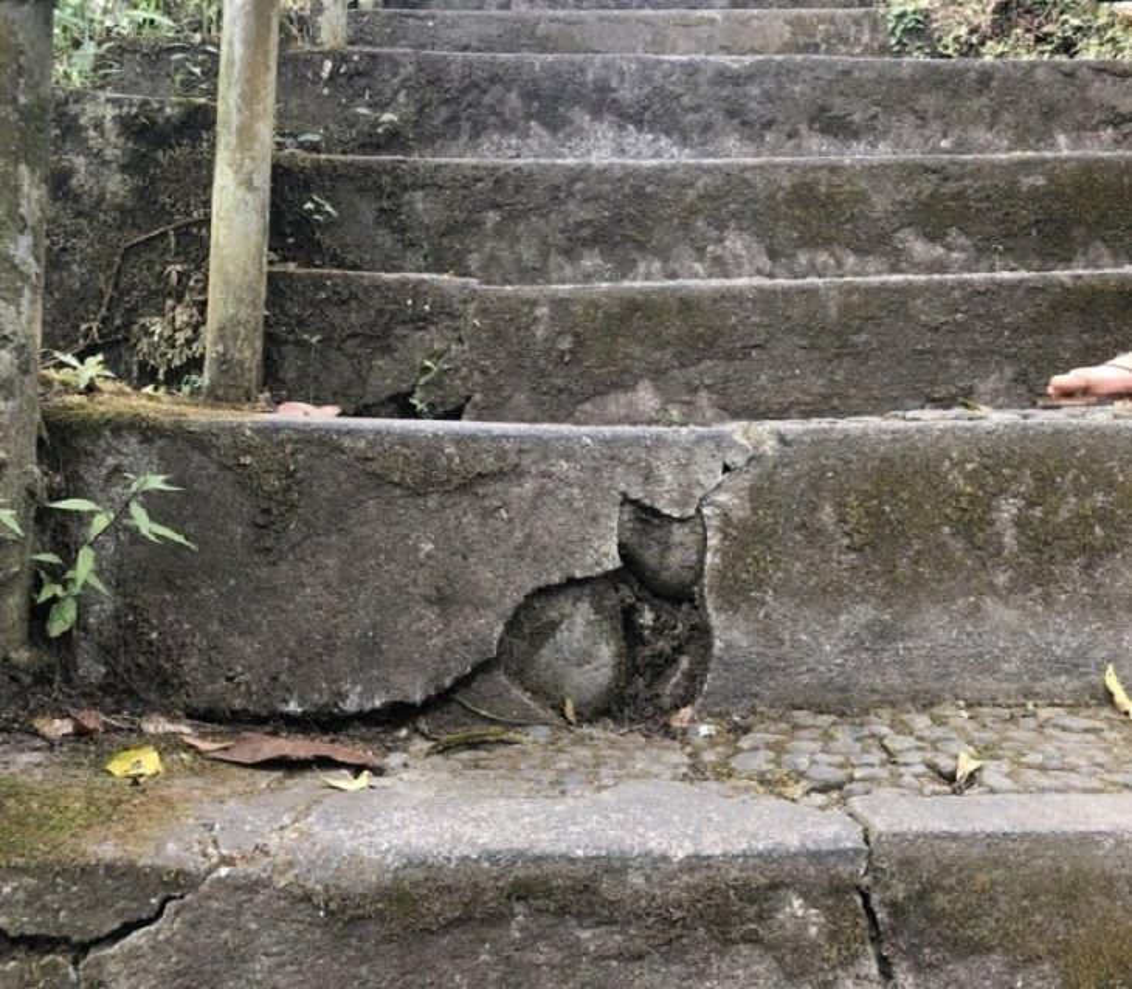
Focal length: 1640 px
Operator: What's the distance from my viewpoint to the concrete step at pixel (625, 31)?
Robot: Relative to the camera, the concrete step at pixel (625, 31) sits at a depth of 4142 mm.
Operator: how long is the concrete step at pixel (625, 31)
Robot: The estimate for the length of the concrete step at pixel (625, 31) is 1350 mm.
